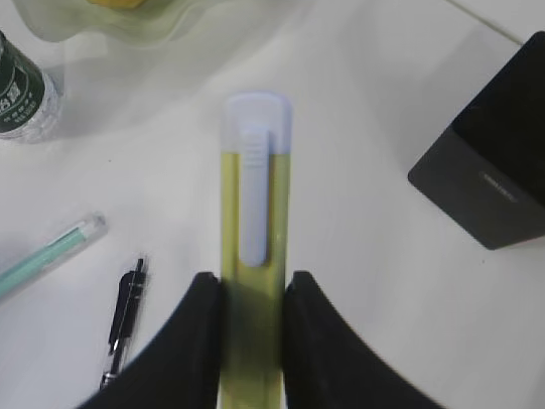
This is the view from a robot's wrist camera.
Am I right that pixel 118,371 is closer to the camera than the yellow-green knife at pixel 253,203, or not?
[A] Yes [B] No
[B]
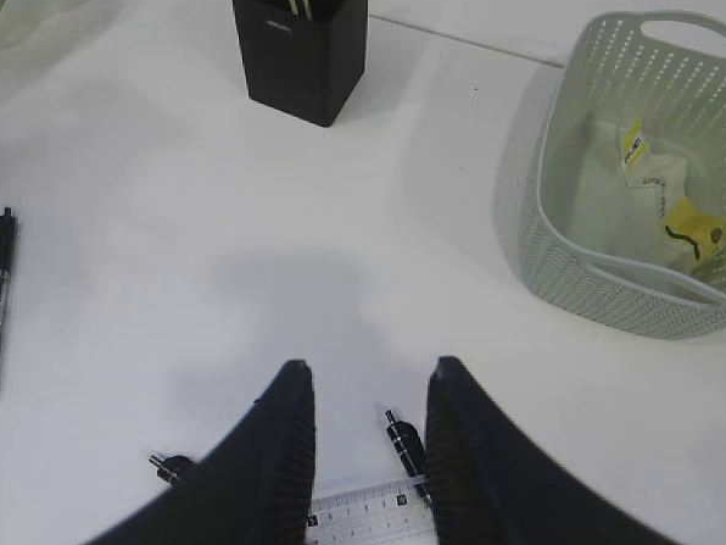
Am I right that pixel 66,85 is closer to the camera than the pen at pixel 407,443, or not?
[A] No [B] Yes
[A]
